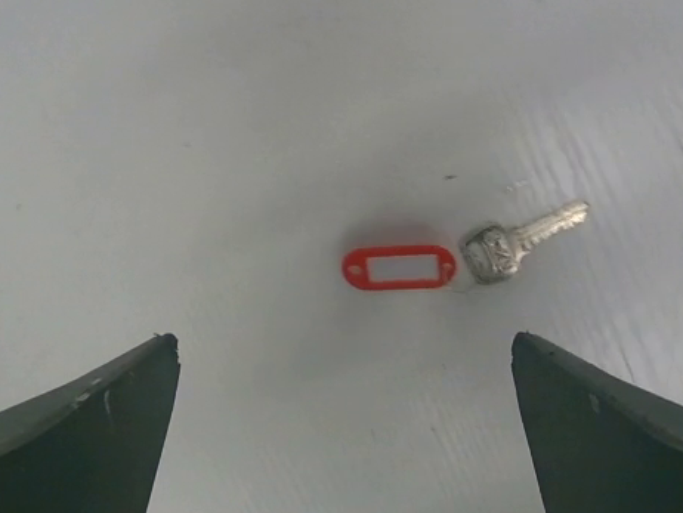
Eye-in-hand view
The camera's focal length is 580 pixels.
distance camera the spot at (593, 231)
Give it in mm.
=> 229
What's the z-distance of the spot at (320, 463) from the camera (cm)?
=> 26.9
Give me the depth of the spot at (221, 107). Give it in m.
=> 0.259
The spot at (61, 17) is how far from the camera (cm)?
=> 27.1
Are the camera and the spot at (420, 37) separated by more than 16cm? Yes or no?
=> yes
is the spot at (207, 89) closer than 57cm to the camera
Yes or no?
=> yes
